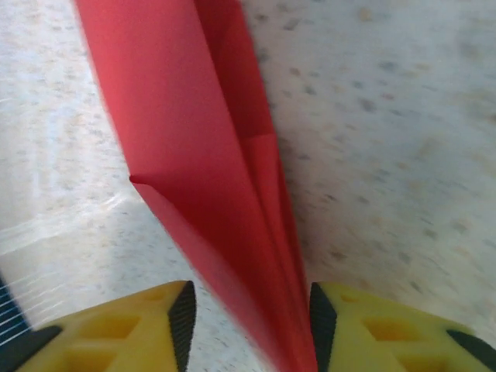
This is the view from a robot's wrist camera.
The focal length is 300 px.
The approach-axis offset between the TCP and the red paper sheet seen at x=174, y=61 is 4.6 cm.
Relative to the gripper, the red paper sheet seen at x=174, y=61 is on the left.
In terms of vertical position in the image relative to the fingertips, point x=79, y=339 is further down.
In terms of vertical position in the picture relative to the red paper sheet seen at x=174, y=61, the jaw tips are further down.
